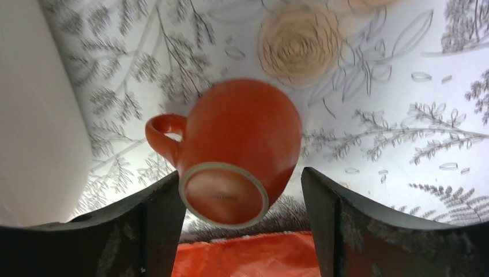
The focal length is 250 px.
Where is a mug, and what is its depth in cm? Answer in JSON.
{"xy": [242, 133], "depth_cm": 10.5}
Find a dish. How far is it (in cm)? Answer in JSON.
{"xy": [29, 115], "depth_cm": 11.0}
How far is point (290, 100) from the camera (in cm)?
13.4
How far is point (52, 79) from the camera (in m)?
0.127
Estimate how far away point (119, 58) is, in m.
0.137
